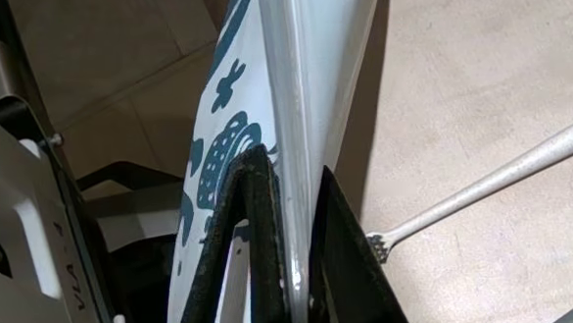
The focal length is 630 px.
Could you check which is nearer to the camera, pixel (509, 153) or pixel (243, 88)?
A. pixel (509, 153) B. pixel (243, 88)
B. pixel (243, 88)
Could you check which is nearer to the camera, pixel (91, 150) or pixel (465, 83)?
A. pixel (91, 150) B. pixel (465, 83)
B. pixel (465, 83)
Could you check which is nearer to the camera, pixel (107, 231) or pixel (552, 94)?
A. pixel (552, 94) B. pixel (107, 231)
A. pixel (552, 94)
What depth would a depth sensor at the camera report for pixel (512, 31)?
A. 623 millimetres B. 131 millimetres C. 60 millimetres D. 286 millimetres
D. 286 millimetres
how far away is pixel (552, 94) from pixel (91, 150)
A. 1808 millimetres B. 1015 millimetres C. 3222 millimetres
B. 1015 millimetres
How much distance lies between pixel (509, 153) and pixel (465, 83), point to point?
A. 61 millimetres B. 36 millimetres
B. 36 millimetres
